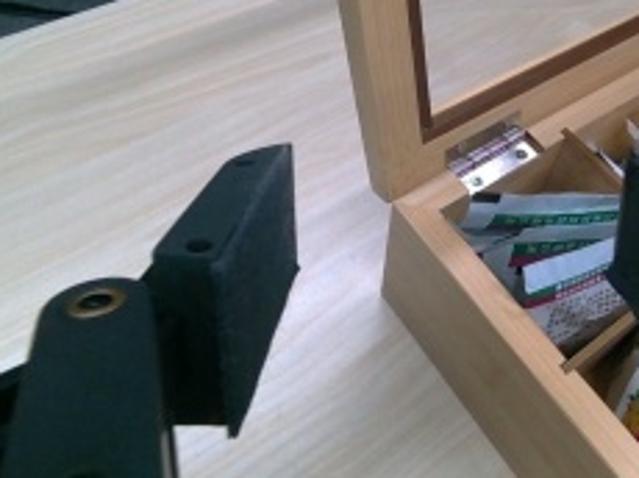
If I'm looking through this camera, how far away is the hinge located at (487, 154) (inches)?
Seen from the camera, the hinge located at (487, 154) lies at a depth of 9.3 inches.
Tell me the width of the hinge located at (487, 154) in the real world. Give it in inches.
The hinge located at (487, 154) has a width of 0.7 inches.
